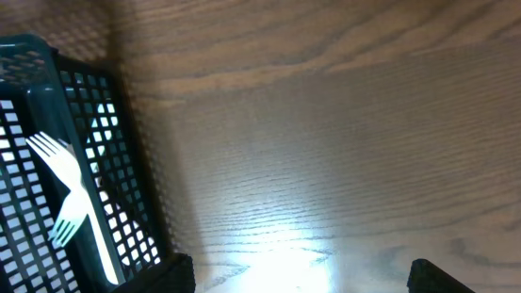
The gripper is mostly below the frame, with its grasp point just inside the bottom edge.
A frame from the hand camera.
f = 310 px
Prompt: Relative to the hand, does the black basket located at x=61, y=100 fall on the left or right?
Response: left

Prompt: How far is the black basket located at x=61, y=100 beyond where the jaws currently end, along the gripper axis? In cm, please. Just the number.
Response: 15.1

